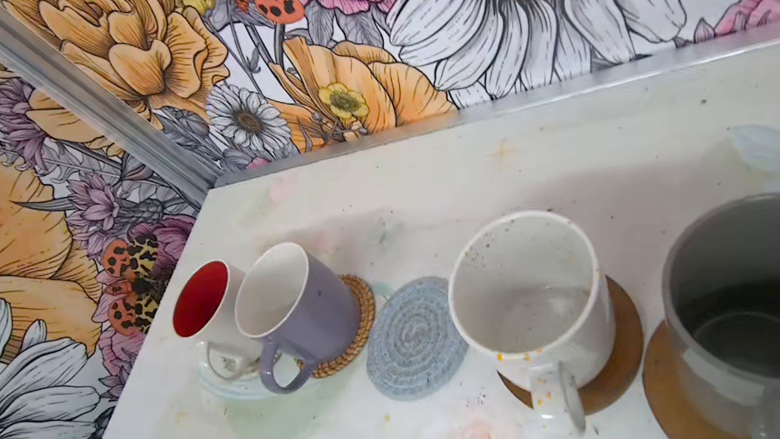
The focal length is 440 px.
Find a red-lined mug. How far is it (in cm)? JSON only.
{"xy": [205, 298], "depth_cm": 47.2}
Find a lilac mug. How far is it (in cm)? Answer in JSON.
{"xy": [296, 309], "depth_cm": 36.4}
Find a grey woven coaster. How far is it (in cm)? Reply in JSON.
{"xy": [417, 347], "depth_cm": 39.2}
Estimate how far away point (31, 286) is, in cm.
58.0
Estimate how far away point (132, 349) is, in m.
0.683
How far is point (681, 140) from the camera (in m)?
0.358
